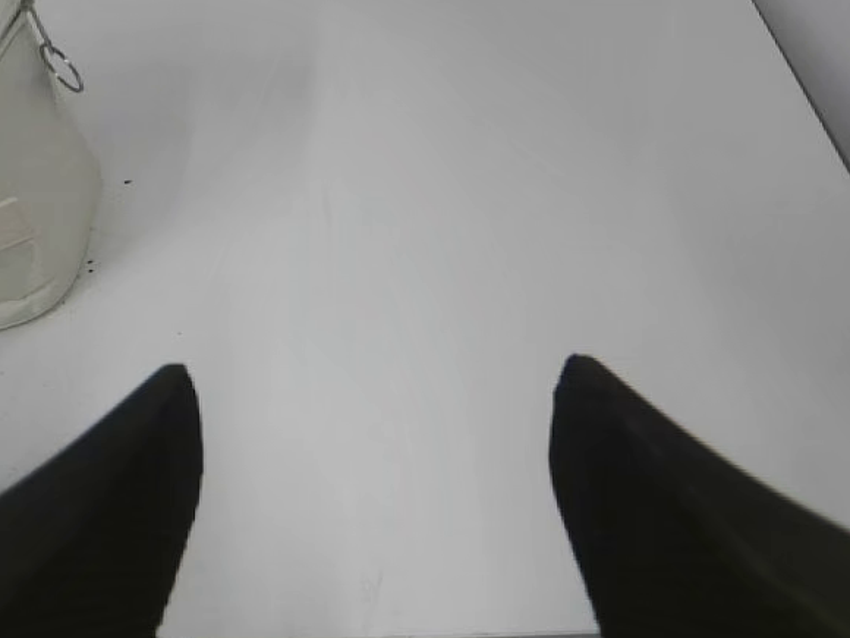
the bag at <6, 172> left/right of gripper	Left.
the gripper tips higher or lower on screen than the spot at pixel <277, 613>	Higher.
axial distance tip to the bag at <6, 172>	0.219 m.
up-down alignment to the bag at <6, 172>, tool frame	0.022 m down.
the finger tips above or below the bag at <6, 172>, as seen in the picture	Below.
